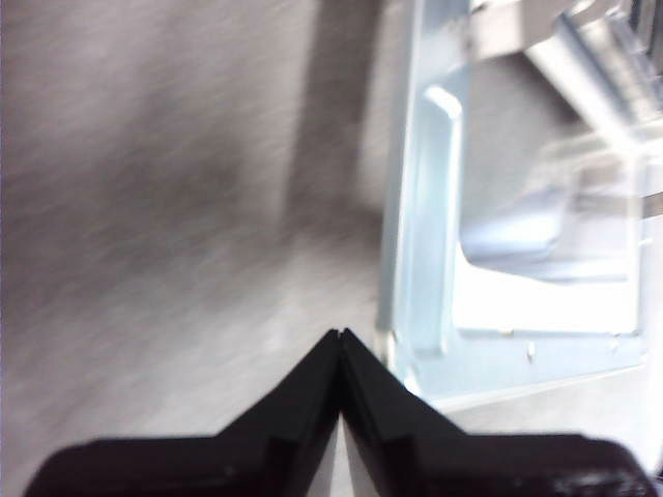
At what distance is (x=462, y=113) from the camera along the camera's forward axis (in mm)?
206

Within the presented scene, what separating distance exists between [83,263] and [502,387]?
0.174m

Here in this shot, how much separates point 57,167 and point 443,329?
5.47 inches

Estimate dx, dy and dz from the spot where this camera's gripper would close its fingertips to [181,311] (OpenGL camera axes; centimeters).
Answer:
(-4.8, 1.1, -1.7)

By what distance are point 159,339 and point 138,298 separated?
0.014m

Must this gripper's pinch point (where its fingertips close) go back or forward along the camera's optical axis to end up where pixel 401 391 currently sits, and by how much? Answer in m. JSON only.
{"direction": "back", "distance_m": 0.030}

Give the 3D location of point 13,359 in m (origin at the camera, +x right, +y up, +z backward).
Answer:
(-0.076, -0.026, -0.111)

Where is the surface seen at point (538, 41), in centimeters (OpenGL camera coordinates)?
(8.6, 9.0, -20.6)

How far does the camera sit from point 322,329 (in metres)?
0.184

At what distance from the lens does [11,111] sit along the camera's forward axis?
107 mm

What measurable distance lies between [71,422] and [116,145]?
0.072 metres

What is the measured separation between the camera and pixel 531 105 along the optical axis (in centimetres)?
27.9

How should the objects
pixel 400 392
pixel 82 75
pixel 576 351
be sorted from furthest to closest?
pixel 576 351
pixel 82 75
pixel 400 392

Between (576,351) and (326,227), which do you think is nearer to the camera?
(326,227)

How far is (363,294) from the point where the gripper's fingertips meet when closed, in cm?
7.8

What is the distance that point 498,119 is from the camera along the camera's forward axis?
254 millimetres

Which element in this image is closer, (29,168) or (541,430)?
(29,168)

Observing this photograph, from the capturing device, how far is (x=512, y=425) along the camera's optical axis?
32.2cm

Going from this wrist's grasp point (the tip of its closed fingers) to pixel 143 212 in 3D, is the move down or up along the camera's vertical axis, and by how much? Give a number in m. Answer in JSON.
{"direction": "up", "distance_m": 0.040}

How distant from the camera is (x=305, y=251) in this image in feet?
0.571

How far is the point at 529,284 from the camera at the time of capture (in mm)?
253

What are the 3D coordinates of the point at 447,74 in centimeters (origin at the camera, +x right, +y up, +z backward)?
(4.5, 7.3, -19.6)

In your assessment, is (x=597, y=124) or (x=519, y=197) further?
(x=597, y=124)

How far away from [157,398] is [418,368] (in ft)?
0.280

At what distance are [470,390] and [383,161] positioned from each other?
0.102 metres

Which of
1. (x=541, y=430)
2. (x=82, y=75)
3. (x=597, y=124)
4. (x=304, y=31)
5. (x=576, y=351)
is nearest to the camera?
(x=82, y=75)

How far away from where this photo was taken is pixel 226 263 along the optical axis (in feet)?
0.493
